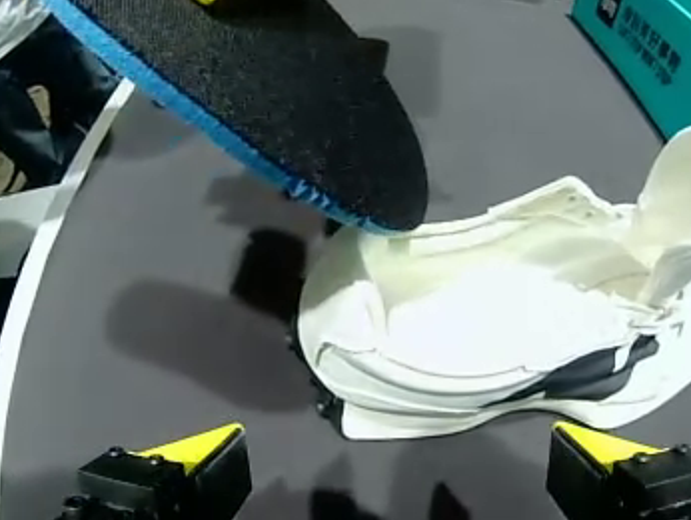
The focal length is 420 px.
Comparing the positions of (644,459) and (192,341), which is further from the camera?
(192,341)

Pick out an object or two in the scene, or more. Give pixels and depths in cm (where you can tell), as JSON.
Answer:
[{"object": "white shoe", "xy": [520, 317]}, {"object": "insole", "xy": [220, 53], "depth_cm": 8.2}]

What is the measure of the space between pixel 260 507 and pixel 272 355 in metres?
0.093

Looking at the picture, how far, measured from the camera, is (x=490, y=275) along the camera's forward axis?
20.0cm

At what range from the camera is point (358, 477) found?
0.211m

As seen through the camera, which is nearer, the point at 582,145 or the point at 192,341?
the point at 192,341

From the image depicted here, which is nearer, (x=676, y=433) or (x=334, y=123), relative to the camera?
(x=334, y=123)

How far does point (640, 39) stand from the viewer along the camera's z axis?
368 millimetres

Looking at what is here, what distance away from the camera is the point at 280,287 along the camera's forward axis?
0.283 m

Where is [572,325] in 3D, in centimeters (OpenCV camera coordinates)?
(8.9, 2.5, 14.9)

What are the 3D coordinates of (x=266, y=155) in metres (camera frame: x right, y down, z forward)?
(-0.016, -0.021, 0.085)

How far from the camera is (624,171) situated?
0.329 metres

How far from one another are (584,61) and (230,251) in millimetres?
487

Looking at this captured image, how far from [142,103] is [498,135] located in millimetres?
393

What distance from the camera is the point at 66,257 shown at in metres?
0.317

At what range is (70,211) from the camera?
1.143 feet

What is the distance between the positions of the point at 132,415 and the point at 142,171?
228 millimetres

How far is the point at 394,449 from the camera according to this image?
0.716 ft
